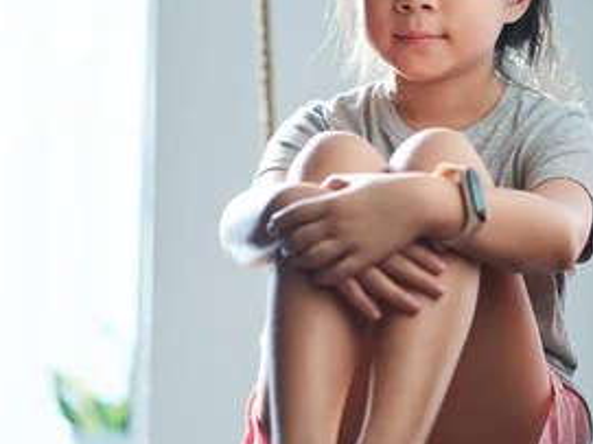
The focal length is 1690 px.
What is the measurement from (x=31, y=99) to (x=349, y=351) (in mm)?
2101

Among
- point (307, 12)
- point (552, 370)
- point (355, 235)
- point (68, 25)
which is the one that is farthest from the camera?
point (68, 25)

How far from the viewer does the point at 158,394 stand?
8.79 feet

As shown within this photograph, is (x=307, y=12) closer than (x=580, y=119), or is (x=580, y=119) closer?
(x=580, y=119)

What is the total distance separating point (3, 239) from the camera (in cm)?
331

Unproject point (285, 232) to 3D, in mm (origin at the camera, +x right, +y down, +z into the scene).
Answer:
(-8, 8, 1270)

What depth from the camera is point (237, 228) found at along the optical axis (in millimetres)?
1358

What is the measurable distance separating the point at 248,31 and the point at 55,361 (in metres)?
0.98

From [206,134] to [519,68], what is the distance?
0.94 metres

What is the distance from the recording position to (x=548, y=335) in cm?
159

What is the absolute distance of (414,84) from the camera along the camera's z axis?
1.63m

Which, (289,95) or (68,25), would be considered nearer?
(289,95)

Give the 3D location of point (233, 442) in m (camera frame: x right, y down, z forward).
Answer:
(-0.10, 0.35, 2.66)

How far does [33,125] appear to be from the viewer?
10.8 ft

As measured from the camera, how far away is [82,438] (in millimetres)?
3075

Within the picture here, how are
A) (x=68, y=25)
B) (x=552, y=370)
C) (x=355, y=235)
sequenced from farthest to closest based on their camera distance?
(x=68, y=25)
(x=552, y=370)
(x=355, y=235)

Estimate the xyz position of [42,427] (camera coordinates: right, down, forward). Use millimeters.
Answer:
(-499, 405, 3370)

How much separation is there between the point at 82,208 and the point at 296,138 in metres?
1.72

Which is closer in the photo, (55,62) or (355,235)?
(355,235)

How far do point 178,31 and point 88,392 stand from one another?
2.46 feet

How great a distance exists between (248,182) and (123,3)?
0.79 metres

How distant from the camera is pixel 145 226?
8.93 ft

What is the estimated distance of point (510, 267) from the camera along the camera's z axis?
1323 millimetres
